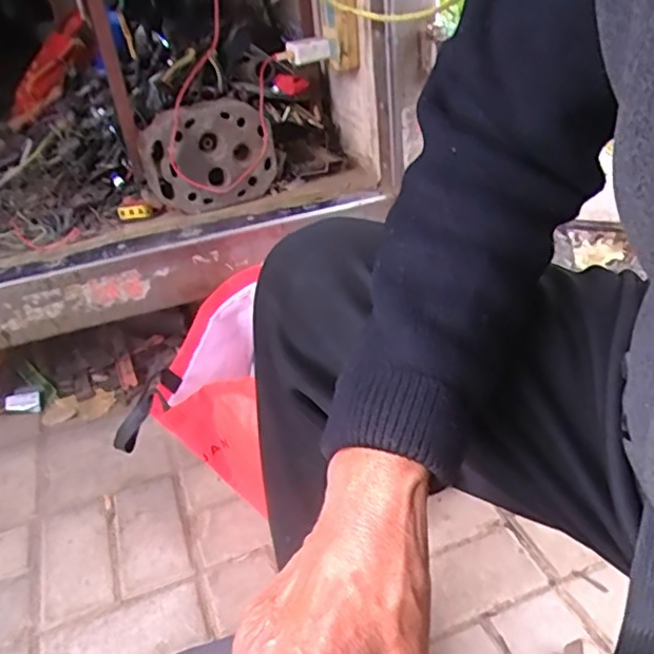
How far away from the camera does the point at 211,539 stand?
84.7cm

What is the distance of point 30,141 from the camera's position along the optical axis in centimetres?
136.2

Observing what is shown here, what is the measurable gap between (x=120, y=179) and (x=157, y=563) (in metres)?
0.69

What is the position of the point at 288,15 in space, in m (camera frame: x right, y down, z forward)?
(-0.081, -0.656, 1.303)

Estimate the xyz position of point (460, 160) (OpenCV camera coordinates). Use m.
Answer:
(0.072, -0.089, 0.333)

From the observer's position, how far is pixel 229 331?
3.159 feet

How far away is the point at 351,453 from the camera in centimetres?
29.6

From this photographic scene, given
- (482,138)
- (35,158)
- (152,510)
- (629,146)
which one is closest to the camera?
(629,146)

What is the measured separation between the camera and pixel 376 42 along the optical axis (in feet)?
3.18

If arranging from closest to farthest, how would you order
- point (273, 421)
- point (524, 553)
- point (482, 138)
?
1. point (482, 138)
2. point (273, 421)
3. point (524, 553)

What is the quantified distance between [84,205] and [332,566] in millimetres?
961

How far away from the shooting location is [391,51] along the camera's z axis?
37.82 inches

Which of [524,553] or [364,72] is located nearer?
[524,553]

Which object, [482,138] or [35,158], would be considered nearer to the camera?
[482,138]

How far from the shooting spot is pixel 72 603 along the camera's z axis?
0.79 metres

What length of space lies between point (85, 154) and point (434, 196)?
1.04 meters

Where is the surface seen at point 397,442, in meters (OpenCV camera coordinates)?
(0.032, 0.052, 0.279)

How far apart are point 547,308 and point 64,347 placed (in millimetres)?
1084

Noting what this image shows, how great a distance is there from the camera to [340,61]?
1051 millimetres

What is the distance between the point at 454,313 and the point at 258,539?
62.8 cm

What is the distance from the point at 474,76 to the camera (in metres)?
0.33

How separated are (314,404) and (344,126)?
85.1cm

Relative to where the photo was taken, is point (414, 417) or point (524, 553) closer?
point (414, 417)
